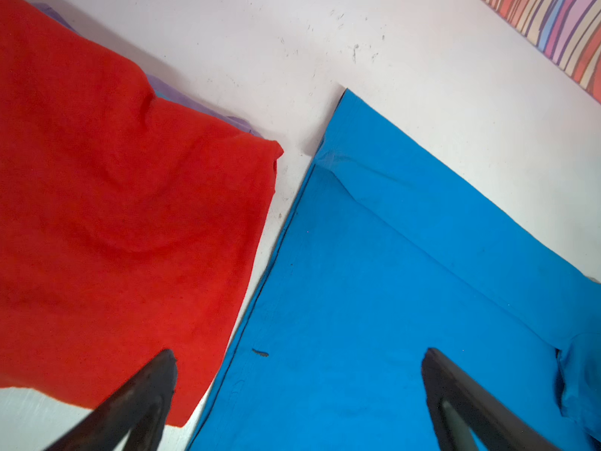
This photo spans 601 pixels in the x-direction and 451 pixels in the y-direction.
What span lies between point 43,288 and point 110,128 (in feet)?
0.295

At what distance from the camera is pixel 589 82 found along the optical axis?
45.8 cm

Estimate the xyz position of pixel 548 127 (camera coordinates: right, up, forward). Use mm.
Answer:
(387, 142, 394)

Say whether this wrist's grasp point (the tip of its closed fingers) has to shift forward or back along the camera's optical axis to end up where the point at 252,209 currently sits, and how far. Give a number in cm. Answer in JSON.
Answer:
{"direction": "forward", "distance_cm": 9.1}

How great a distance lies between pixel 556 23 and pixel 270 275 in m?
0.584

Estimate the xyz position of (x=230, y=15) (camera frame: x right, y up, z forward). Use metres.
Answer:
(-0.071, 0.198, 0.251)

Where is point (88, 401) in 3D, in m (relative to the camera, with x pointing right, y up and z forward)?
(-0.126, -0.097, 0.150)

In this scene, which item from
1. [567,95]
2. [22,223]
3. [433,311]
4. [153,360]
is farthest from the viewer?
[567,95]

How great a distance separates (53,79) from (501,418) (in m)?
0.237

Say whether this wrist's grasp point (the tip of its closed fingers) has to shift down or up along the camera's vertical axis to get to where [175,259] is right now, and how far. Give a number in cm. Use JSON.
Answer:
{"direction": "up", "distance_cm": 2.9}

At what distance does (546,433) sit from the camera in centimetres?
32.1

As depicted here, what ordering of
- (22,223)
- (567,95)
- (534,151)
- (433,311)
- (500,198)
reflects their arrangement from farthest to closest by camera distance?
(567,95), (534,151), (500,198), (433,311), (22,223)

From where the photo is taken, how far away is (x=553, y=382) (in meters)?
0.334

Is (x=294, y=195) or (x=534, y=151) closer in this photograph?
(x=294, y=195)

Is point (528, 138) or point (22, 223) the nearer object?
point (22, 223)

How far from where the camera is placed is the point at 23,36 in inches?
5.38

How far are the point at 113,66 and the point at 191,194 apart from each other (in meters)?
0.085

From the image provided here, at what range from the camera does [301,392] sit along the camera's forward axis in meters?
0.235

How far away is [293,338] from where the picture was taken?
0.238m

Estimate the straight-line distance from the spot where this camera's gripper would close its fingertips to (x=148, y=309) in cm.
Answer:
10.6

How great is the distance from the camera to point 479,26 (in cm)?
36.9

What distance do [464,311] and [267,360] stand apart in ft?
0.777

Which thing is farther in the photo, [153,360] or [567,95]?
[567,95]

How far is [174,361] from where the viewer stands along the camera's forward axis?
0.316 ft

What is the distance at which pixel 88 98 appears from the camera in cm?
14.5

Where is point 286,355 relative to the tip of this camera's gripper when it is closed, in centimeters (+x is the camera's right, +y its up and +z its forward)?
(-1.2, -6.3, 13.9)

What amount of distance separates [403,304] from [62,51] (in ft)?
1.094
